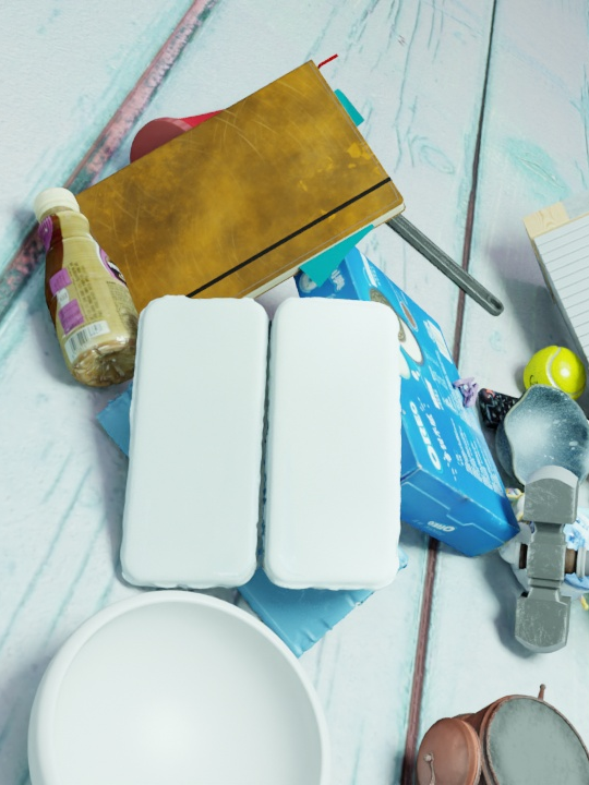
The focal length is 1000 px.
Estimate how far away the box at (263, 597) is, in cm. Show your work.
Edges: (110, 400), (336, 625)
Real size ~ 23.7 cm
Apparent size = sqrt((336 - 110)**2 + (625 - 400)**2) = 319 px
Depth = focal length * real size / apparent size = 1000 * 23.7 / 319 = 74.3 cm
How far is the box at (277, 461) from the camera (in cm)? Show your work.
Edges: (292, 297), (294, 589)
Real size ~ 20.1 cm
Apparent size = sqrt((294 - 292)**2 + (589 - 297)**2) = 292 px
Depth = focal length * real size / apparent size = 1000 * 20.1 / 292 = 68.8 cm
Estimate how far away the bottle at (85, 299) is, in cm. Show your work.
Edges: (54, 187), (113, 385)
Real size ~ 15.6 cm
Apparent size = sqrt((113 - 54)**2 + (385 - 187)**2) = 207 px
Depth = focal length * real size / apparent size = 1000 * 15.6 / 207 = 75.4 cm
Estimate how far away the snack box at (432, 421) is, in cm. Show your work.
Edges: (346, 255), (483, 554)
Real size ~ 27.7 cm
Apparent size = sqrt((483 - 346)**2 + (554 - 255)**2) = 329 px
Depth = focal length * real size / apparent size = 1000 * 27.7 / 329 = 84.2 cm
